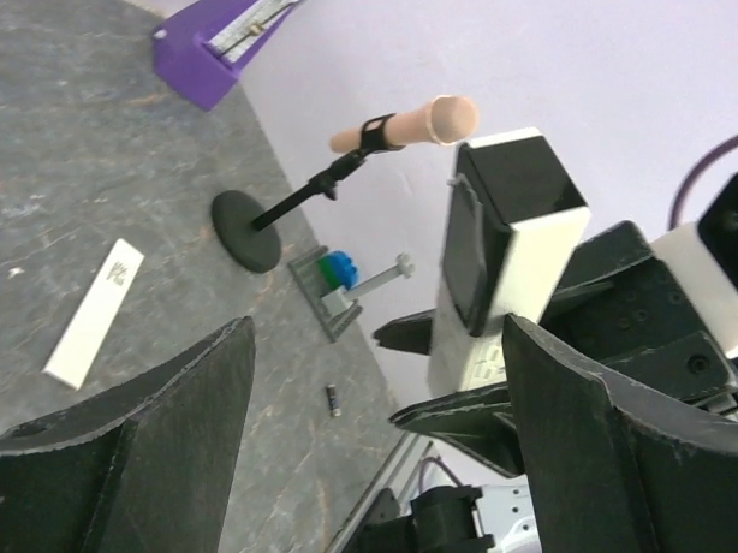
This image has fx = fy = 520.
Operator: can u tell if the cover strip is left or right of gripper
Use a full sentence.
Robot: Relative to the end effector, the cover strip falls on the left.
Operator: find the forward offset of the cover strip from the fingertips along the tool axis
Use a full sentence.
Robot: The axial distance from the jaws to the cover strip is 16.1 centimeters.
